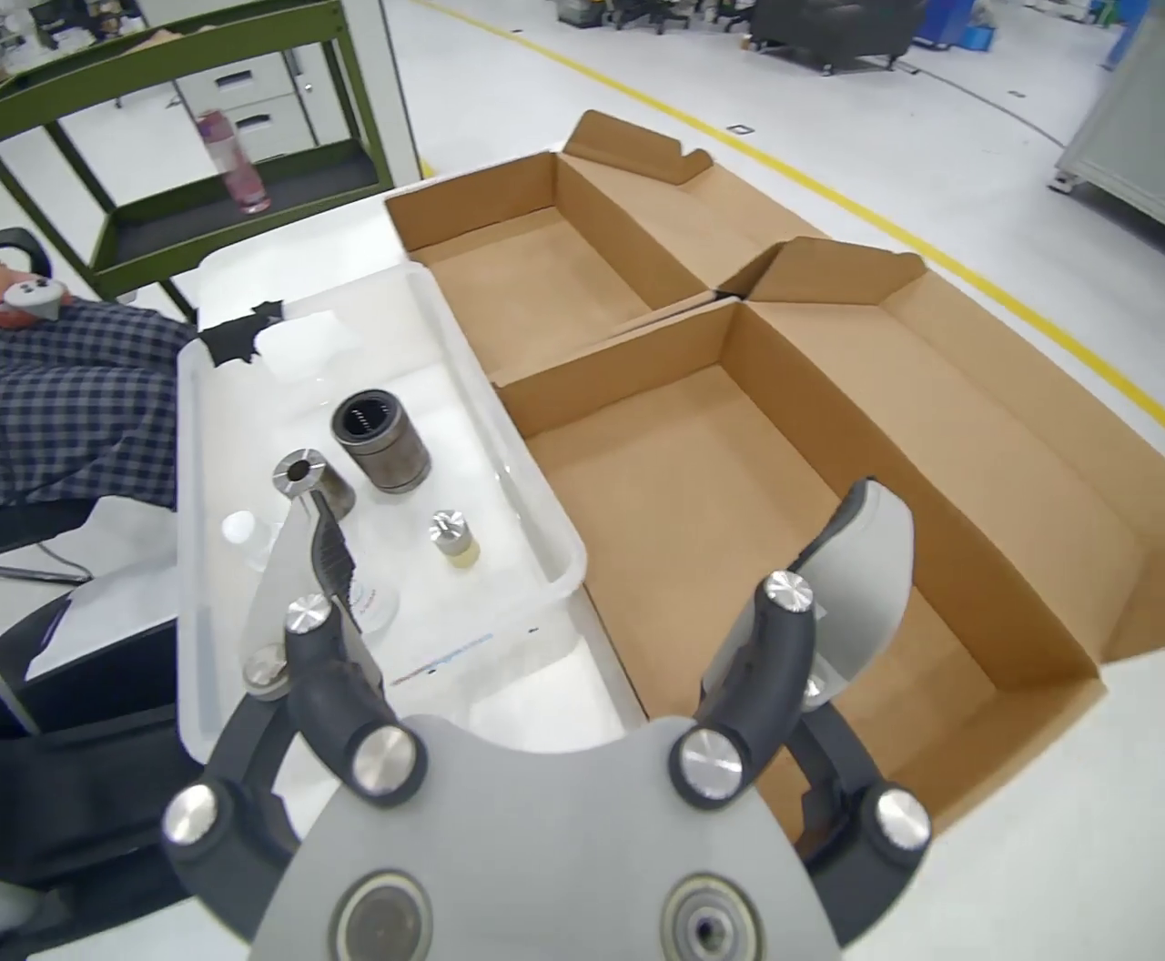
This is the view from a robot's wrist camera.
Using pixel coordinates with the origin at the top-left corner, does the green cart have a larger x value than the bearing? -> no
If this image were shown on a transparent display and viewed from its back, is the green cart to the right or left of the bearing? -> right
Suppose a depth sensor read the green cart as exactly as far away as the bearing, and the reading for the bearing was accurate. Was the reading for the green cart too high or too low? -> too low
Suppose a depth-based mist overlay is applied to the picture. Which of the green cart or the bearing would be hidden less by the mist? -> the bearing
Does a band rising from the image's bottom edge touch the green cart before it touches the bearing? -> no
